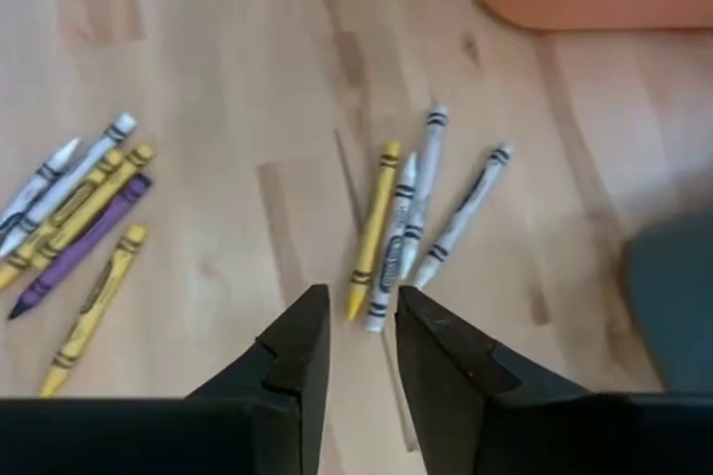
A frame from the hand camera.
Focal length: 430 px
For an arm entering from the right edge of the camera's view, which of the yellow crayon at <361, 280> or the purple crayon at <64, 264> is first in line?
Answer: The yellow crayon
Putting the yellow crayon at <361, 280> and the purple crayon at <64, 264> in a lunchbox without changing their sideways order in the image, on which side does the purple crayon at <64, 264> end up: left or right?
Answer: Left
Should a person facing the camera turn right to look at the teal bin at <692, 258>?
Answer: No
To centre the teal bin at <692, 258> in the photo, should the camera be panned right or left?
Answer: Right
